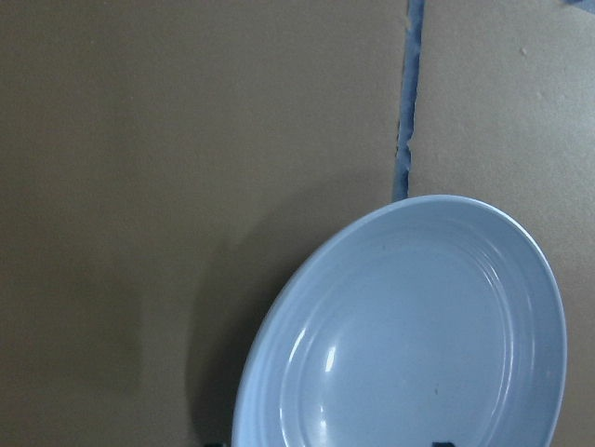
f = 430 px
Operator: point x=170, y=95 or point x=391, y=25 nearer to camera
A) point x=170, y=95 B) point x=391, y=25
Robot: A)
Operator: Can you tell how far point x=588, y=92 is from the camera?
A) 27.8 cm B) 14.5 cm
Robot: A)
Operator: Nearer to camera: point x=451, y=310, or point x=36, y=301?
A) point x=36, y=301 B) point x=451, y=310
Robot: A)
